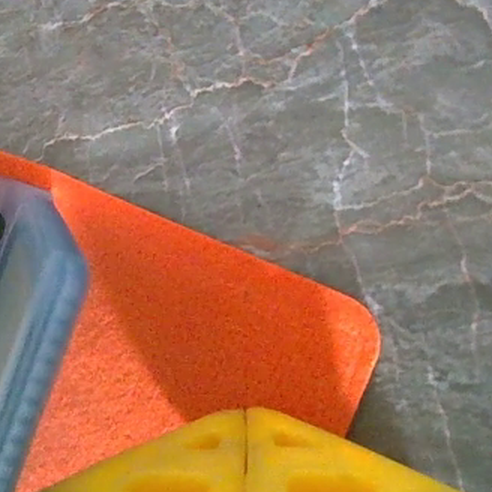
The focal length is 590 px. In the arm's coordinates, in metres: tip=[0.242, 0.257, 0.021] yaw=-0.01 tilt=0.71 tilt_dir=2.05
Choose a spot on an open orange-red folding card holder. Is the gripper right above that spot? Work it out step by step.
Open orange-red folding card holder: pixel (198, 312)
Where the gripper would land: (264, 432)
Error right in the image ≈ -0.011 m
Error up in the image ≈ 0.020 m
Image right, in the arm's axes = (cos(yaw), sin(yaw)) = (cos(-0.01), sin(-0.01)) = (1.000, -0.010)
Image up, in the arm's axes = (-sin(yaw), cos(yaw)) = (0.010, 1.000)
Move = error right × image right + error up × image up = -0.011 × (1.000, -0.010) + 0.020 × (0.010, 1.000) = (-0.011, 0.020) m
Target = tip + move = (0.242, 0.257) + (-0.011, 0.020) = (0.231, 0.277) m
Distance to move = √((-0.011)² + 0.020²) = 0.023 m
Lined up (within 0.02 m)? 0.023 ≥ 0.02, so no
